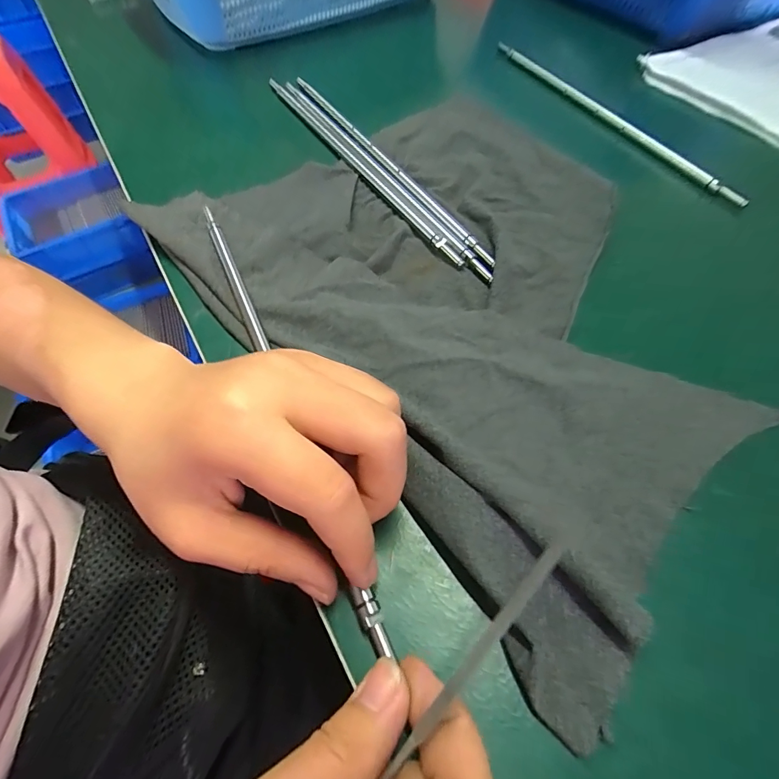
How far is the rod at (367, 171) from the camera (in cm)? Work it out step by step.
Edge pixels: (274, 80), (465, 263)
Real span ≈ 19.1 cm
Apparent span = √((465 - 274)² + (263 - 80)²) = 265 px
Focal length ≈ 420 px
Distance from the camera = focal length × real span / apparent span = 420 × 19.1 / 265 = 30.3 cm
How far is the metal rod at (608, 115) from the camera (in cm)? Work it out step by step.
Edge pixels: (497, 47), (745, 207)
Real span ≈ 23.5 cm
Apparent span = √((745 - 497)² + (207 - 47)²) = 295 px
Distance from the camera = focal length × real span / apparent span = 420 × 23.5 / 295 = 33.5 cm
